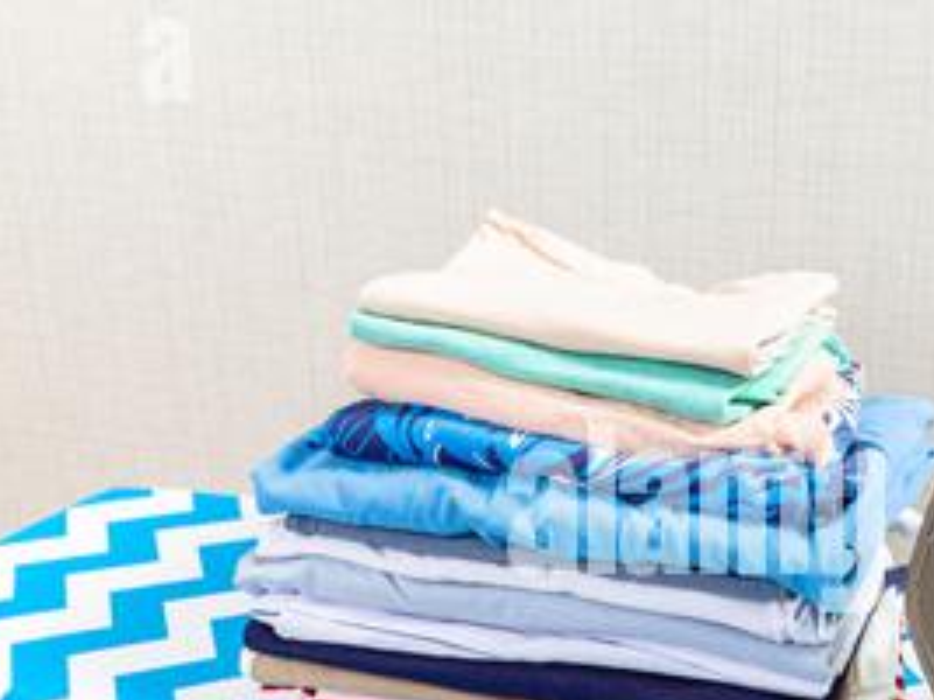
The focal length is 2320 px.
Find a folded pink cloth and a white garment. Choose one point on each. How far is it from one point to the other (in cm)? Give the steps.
Folded pink cloth: at (603, 414), depth ≈ 95.0 cm
White garment: at (599, 586), depth ≈ 93.9 cm
Offset in the image plane ≈ 7.0 cm
Depth offset = 95.0 − 93.9 = 1.1 cm
Straight-line distance = √(offset in the image plane² + depth offset²) = √(7.0² + 1.1²) = 7.1 cm
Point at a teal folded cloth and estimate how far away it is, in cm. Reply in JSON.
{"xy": [613, 369], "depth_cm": 95.3}
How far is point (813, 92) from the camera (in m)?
1.248
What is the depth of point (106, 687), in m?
0.996
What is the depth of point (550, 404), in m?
0.956
